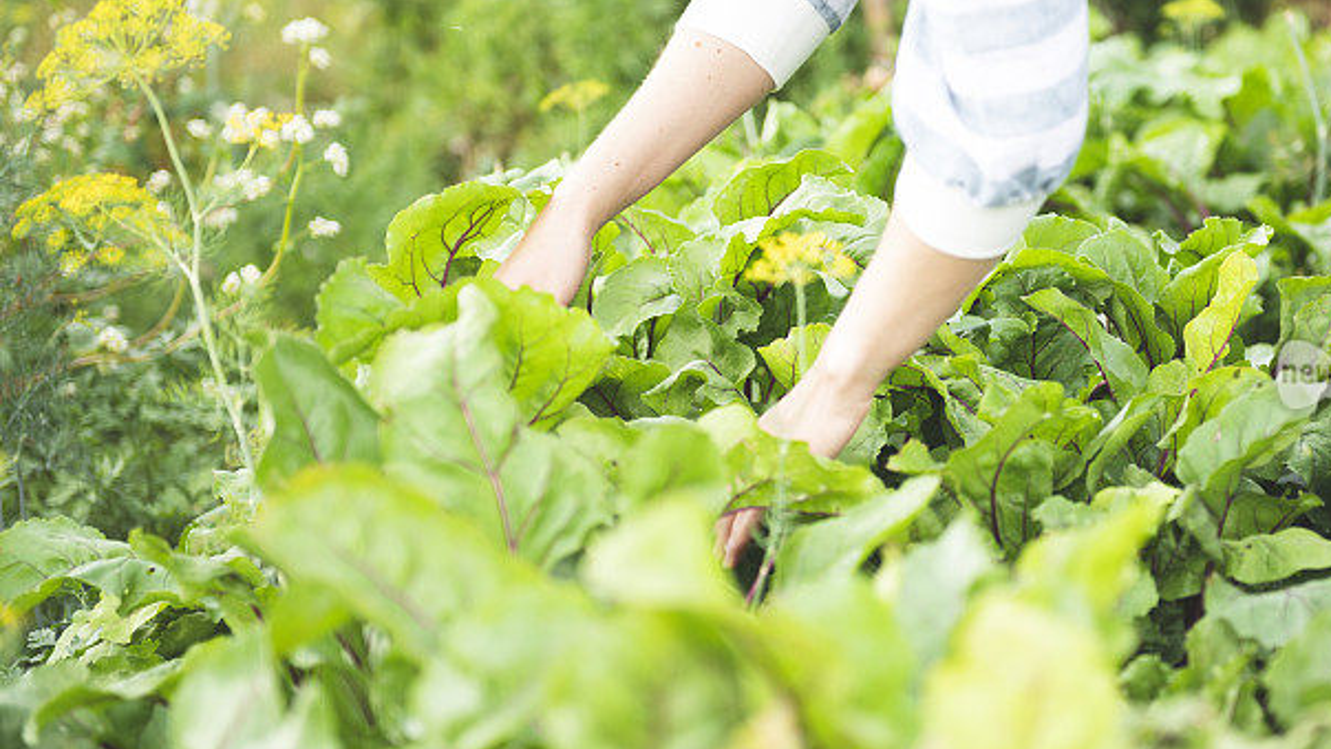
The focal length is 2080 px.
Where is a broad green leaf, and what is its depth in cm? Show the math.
Position in the image: (385, 553)
Edges: (265, 504), (533, 582)
Span in the image = sqrt((533 - 265)**2 + (582 - 504)**2) = 279 px
Real span ~ 16.3 cm
Distance from the camera = focal length * real span / span in the image = 2080 * 16.3 / 279 = 121.5 cm
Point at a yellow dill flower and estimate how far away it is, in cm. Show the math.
Position in the image: (124, 47)
Edges: (38, 76), (217, 23)
Span in the image = sqrt((217 - 38)**2 + (76 - 23)**2) = 187 px
Real span ~ 15.0 cm
Distance from the camera = focal length * real span / span in the image = 2080 * 15.0 / 187 = 166.8 cm
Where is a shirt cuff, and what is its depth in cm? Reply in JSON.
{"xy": [755, 20], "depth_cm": 164.5}
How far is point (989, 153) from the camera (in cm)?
133.9
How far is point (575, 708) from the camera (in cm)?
108.9
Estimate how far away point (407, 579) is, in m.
1.224
